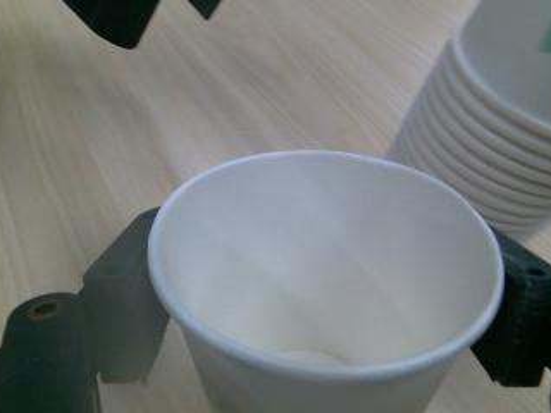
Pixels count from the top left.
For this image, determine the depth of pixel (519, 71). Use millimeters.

104 mm

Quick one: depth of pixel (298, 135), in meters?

0.235 m

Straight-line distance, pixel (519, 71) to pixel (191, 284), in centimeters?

10.5 cm

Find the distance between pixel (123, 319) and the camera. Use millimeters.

65 mm

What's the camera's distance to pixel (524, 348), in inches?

2.7 in

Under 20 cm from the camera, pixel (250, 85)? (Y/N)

N

